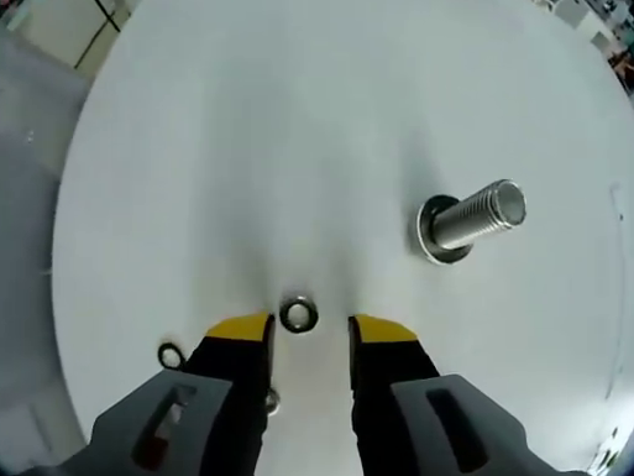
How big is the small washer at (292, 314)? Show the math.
Real size ≈ 1.9 cm
Edge pixels: (279, 314), (318, 314)
Size in pixels = 318 - 279 = 39 px
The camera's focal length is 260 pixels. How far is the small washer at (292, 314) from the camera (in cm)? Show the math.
Depth = focal length × real size / size in pixels = 260 × 1.9 / 39 = 12.7 cm
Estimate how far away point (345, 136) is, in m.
0.15
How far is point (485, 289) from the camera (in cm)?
11.9
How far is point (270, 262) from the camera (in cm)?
12.9
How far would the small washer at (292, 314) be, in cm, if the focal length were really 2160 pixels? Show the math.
Depth = focal length × real size / size in pixels = 2160 × 1.9 / 39 = 105.2 cm
